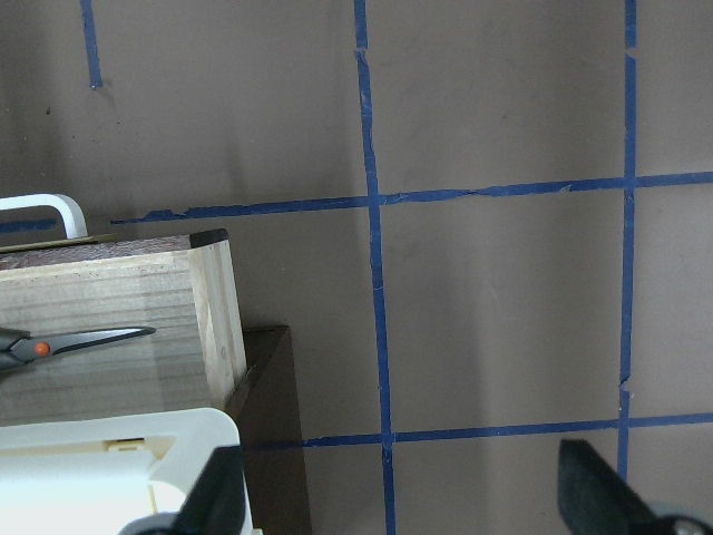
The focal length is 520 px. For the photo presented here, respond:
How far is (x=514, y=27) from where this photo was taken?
457 mm

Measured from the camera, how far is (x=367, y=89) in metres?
0.468

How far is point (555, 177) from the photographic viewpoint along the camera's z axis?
0.479 m

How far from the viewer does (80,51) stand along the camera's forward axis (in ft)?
1.530

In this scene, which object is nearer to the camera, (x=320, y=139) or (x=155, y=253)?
(x=155, y=253)

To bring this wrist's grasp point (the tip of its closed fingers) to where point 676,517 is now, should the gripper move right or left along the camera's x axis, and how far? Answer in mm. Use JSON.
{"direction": "right", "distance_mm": 53}

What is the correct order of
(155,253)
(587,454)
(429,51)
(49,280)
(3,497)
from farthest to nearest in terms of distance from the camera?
(429,51), (49,280), (155,253), (3,497), (587,454)

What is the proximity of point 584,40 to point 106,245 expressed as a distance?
426 mm

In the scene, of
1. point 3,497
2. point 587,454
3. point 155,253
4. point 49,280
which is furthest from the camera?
point 49,280

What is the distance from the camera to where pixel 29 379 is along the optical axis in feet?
1.271

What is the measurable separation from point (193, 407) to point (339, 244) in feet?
0.640

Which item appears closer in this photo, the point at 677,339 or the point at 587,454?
the point at 587,454

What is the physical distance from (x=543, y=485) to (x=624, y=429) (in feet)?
0.325

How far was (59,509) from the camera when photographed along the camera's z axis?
242mm

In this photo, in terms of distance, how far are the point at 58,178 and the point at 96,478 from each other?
344 millimetres

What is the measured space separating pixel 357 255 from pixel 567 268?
0.200m

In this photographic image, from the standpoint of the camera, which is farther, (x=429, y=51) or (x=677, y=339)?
(x=677, y=339)

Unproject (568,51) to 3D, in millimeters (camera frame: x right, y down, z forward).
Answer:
(187, -192, 460)

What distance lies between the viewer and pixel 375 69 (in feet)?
1.527

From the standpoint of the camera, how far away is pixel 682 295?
1.625 ft

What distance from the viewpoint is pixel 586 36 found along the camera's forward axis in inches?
18.02

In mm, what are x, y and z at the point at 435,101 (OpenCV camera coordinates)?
(69, -150, 469)

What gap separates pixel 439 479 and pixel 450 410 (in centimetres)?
7.6

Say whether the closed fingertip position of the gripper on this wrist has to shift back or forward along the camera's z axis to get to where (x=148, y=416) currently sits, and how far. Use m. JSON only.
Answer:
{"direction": "forward", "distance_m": 0.141}

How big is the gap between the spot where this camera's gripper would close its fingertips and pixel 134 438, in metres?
0.179

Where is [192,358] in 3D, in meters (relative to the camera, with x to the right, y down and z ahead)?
(-0.123, 0.067, 0.382)

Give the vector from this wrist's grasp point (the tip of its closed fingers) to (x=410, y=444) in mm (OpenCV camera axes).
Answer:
(41, 121, 365)
